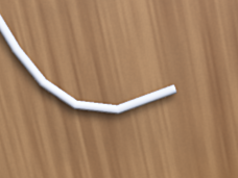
What is the depth value of the spot at pixel (181, 30), in millimetres?
=> The depth is 225 millimeters.
how far away is the spot at pixel (67, 166) from the camera in this shot
[millimetres]
=> I'd estimate 233 millimeters.
What depth does the camera see the spot at pixel (26, 106) at, in millimetres?
=> Roughly 228 millimeters from the viewpoint.
Between the spot at pixel (78, 105) and the spot at pixel (155, 64), what's the distance, in millimetres?
=> About 39 millimeters.
Report the depth value at the spot at pixel (78, 105). [millimetres]
=> 225 millimeters.
I want to know how far the spot at pixel (155, 64) is from the camera. [millimetres]
=> 227 millimeters or so.
